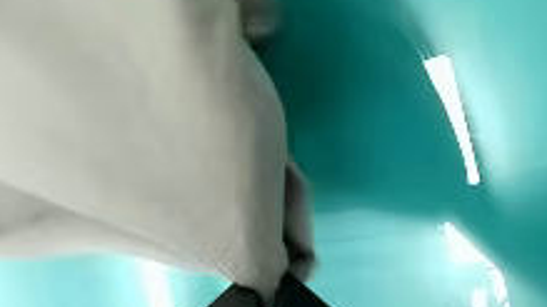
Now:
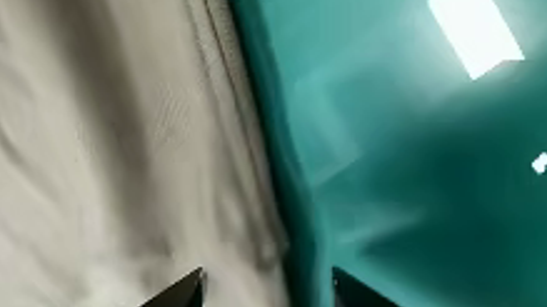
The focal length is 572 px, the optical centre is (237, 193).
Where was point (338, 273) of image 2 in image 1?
on the gripper
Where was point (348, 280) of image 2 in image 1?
on the gripper
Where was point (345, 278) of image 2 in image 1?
on the gripper
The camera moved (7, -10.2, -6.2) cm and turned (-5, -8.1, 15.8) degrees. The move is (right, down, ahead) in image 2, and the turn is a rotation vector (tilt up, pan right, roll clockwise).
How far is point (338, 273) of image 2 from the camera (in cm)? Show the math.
Match in image 1: it moves with the camera, so can't triangulate
Depth by eye ≈ 16.0 cm
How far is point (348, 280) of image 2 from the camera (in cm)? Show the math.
Match in image 1: it moves with the camera, so can't triangulate
Depth by eye ≈ 15.2 cm
